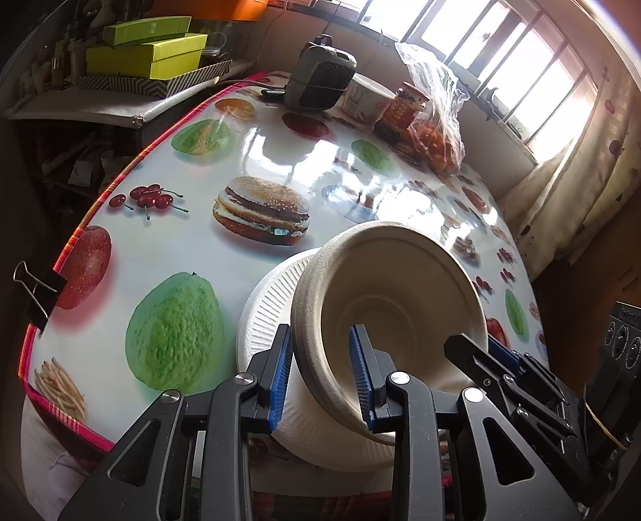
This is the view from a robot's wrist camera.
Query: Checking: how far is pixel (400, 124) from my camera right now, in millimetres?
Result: 417 mm from the camera.
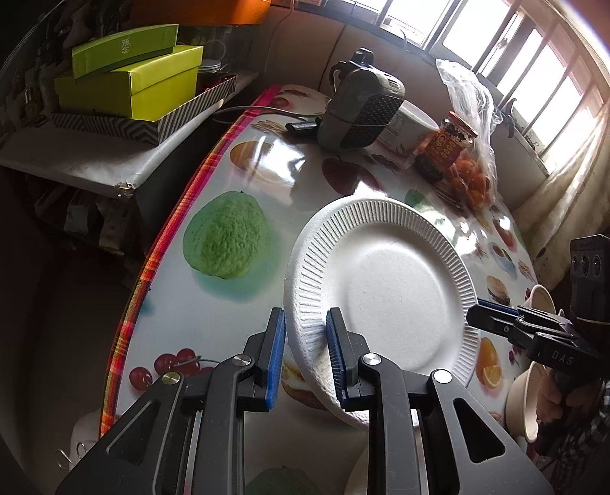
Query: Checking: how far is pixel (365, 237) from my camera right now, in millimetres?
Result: 163 mm from the camera.
